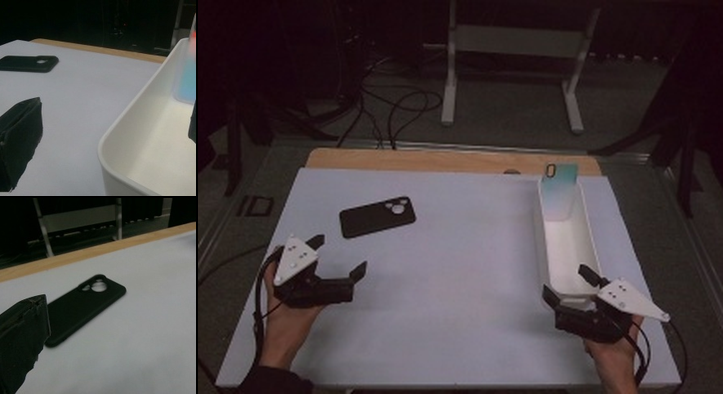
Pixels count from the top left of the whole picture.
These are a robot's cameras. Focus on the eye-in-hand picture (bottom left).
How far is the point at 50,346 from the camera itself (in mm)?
246

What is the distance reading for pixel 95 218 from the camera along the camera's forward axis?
5.732ft

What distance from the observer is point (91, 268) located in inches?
15.65

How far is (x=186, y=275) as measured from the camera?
0.347 m

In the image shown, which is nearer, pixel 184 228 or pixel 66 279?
pixel 66 279

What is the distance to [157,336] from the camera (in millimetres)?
242

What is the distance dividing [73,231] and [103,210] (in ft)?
1.698

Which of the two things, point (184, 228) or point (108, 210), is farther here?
point (108, 210)

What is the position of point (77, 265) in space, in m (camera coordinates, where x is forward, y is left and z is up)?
(0.413, 0.044, 0.070)

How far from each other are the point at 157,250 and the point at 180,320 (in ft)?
0.788

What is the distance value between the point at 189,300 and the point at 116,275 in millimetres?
152

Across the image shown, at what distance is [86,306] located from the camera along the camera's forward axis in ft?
0.947

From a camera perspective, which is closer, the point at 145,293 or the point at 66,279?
the point at 145,293

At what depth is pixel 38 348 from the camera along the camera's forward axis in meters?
0.081

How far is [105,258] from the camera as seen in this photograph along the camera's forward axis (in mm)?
431

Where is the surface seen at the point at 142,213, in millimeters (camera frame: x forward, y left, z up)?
(2409, -621, 1157)

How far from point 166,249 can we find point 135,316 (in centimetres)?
25.3
